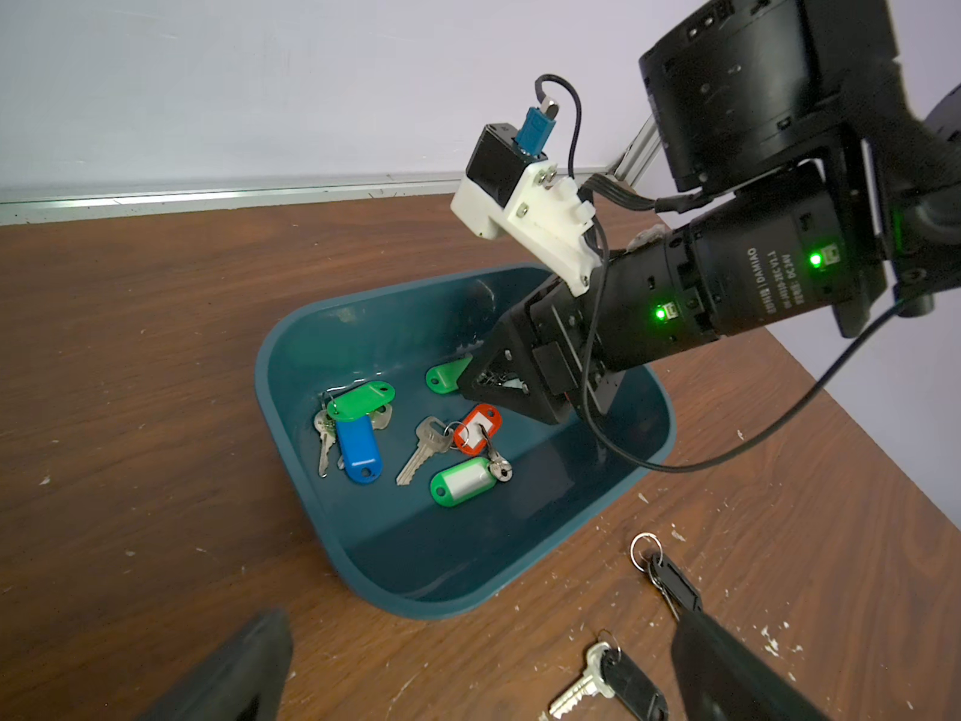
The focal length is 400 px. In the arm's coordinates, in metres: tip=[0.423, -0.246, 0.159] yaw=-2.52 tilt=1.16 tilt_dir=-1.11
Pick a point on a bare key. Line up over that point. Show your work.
Bare key: at (434, 441)
Spot straight below the gripper: (376, 674)
Error right in the image ≈ 0.021 m
Error up in the image ≈ 0.125 m
Image right, in the arm's axes = (cos(yaw), sin(yaw)) = (cos(-2.52), sin(-2.52)) = (-0.813, -0.582)
Image up, in the arm's axes = (-sin(yaw), cos(yaw)) = (0.582, -0.813)
Move = error right * image right + error up * image up = 0.021 * (-0.813, -0.582) + 0.125 * (0.582, -0.813) = (0.056, -0.114) m
Goal = tip + move = (0.423, -0.246) + (0.056, -0.114) = (0.479, -0.360) m
Distance to move = sqrt(0.056^2 + (-0.114)^2) = 0.127 m
Already lined up (within 0.02 m)? 0.127 >= 0.02, so no
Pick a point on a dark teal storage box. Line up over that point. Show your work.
Dark teal storage box: at (422, 559)
Spot straight below the gripper: (376, 674)
Error right in the image ≈ 0.020 m
Error up in the image ≈ 0.053 m
Image right, in the arm's axes = (cos(yaw), sin(yaw)) = (cos(-2.52), sin(-2.52)) = (-0.813, -0.582)
Image up, in the arm's axes = (-sin(yaw), cos(yaw)) = (0.582, -0.813)
Move = error right * image right + error up * image up = 0.020 * (-0.813, -0.582) + 0.053 * (0.582, -0.813) = (0.015, -0.055) m
Goal = tip + move = (0.423, -0.246) + (0.015, -0.055) = (0.438, -0.301) m
Distance to move = sqrt(0.015^2 + (-0.055)^2) = 0.057 m
Already lined up (within 0.02 m)? 0.057 >= 0.02, so no
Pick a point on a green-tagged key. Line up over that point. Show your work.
Green-tagged key: at (374, 394)
Spot straight below the gripper: (376, 674)
Error right in the image ≈ -0.025 m
Error up in the image ≈ 0.146 m
Image right, in the arm's axes = (cos(yaw), sin(yaw)) = (cos(-2.52), sin(-2.52)) = (-0.813, -0.582)
Image up, in the arm's axes = (-sin(yaw), cos(yaw)) = (0.582, -0.813)
Move = error right * image right + error up * image up = -0.025 * (-0.813, -0.582) + 0.146 * (0.582, -0.813) = (0.105, -0.104) m
Goal = tip + move = (0.423, -0.246) + (0.105, -0.104) = (0.528, -0.350) m
Distance to move = sqrt(0.105^2 + (-0.104)^2) = 0.148 m
Already lined up (within 0.02 m)? 0.148 >= 0.02, so no
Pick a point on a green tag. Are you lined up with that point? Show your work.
Green tag: at (442, 377)
Spot straight below the gripper: (376, 674)
Error right in the image ≈ 0.023 m
Error up in the image ≈ 0.175 m
Image right, in the arm's axes = (cos(yaw), sin(yaw)) = (cos(-2.52), sin(-2.52)) = (-0.813, -0.582)
Image up, in the arm's axes = (-sin(yaw), cos(yaw)) = (0.582, -0.813)
Move = error right * image right + error up * image up = 0.023 * (-0.813, -0.582) + 0.175 * (0.582, -0.813) = (0.083, -0.156) m
Goal = tip + move = (0.423, -0.246) + (0.083, -0.156) = (0.506, -0.402) m
Distance to move = sqrt(0.083^2 + (-0.156)^2) = 0.177 m
Lined up (within 0.02 m)? 0.177 >= 0.02, so no
